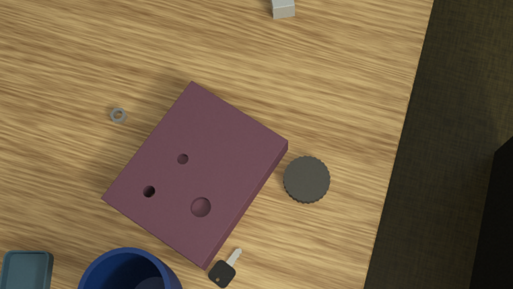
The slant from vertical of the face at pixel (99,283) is 1°.
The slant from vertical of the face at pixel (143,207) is 90°.
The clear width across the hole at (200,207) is 2.1 cm.
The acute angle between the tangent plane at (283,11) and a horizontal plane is 90°.
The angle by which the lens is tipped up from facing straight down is 18°.
